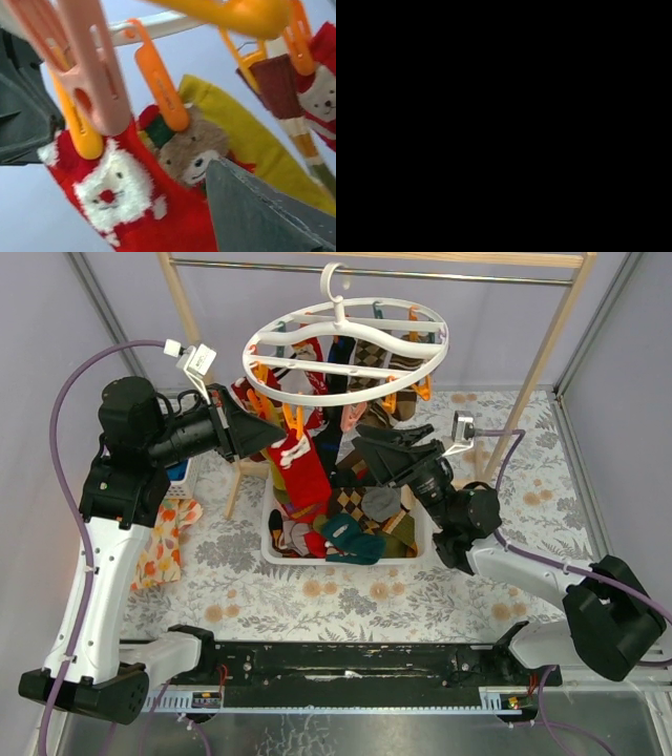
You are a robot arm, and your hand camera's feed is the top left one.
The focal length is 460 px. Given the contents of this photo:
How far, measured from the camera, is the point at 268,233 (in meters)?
0.101

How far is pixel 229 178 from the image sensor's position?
0.131 m

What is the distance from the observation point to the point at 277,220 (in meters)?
0.096

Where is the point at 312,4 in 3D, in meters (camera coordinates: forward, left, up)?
(0.858, -0.256, 0.219)

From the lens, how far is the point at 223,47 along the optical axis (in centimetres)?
82.2

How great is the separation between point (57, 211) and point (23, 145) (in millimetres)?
516

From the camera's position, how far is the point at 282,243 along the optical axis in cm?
9.3

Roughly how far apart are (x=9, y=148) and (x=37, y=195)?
19.80 inches

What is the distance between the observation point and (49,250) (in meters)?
0.750

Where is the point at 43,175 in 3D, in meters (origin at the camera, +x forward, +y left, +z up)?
(0.751, 0.212, -0.085)

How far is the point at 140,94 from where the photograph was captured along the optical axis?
2.584 feet

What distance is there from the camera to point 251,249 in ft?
0.368

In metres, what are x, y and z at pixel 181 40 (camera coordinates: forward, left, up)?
(0.806, -0.020, 0.150)

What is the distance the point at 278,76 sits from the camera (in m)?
0.297
